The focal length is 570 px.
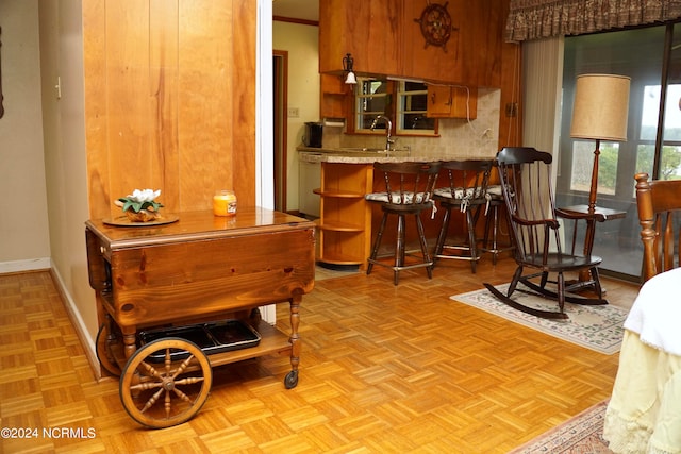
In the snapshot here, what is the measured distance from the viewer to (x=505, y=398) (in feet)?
7.89

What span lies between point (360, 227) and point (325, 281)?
55 cm

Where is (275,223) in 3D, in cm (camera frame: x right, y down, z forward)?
(-26, -1, 229)

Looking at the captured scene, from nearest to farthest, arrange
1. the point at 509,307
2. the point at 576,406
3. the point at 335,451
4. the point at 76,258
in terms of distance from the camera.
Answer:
the point at 335,451, the point at 576,406, the point at 76,258, the point at 509,307

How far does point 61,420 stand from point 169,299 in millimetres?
647

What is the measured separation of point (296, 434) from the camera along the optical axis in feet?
6.85

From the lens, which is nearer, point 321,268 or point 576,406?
point 576,406

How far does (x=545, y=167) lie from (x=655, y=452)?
4.02 m

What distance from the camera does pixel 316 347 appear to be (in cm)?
293

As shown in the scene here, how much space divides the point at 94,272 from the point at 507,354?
77.3 inches

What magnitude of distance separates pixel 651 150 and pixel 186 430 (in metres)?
3.75

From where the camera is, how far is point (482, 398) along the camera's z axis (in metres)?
2.40

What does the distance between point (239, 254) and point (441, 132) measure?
3874 mm

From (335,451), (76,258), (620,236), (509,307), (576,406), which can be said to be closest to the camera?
(335,451)

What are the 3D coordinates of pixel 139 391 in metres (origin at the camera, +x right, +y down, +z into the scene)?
(-0.74, 0.61, 2.13)

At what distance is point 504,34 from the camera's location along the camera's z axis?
510 centimetres

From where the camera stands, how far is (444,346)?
2973mm

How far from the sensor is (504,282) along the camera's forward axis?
4.28 metres

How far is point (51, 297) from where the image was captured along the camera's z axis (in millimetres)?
3707

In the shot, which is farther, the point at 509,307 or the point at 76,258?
the point at 509,307

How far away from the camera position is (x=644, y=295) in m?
1.20

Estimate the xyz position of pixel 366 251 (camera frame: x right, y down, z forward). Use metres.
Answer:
(0.20, 0.19, 4.51)

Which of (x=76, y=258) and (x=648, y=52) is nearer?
(x=76, y=258)
